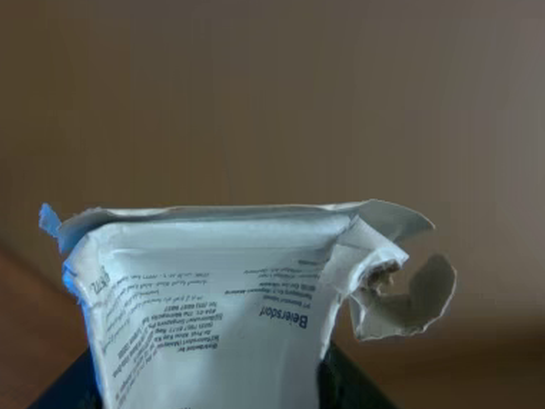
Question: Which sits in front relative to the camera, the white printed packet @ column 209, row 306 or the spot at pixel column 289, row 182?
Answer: The white printed packet @ column 209, row 306 sits closer.

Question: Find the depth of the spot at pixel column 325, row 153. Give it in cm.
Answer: I'd say 25.3 centimeters.

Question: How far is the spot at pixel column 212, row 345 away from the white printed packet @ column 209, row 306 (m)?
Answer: ~0.007 meters

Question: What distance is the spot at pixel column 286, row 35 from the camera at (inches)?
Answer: Looks like 7.4 inches.

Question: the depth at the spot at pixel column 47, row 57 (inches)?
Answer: Depth: 7.1 inches.

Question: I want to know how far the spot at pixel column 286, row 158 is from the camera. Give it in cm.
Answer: About 25.2 centimeters from the camera.

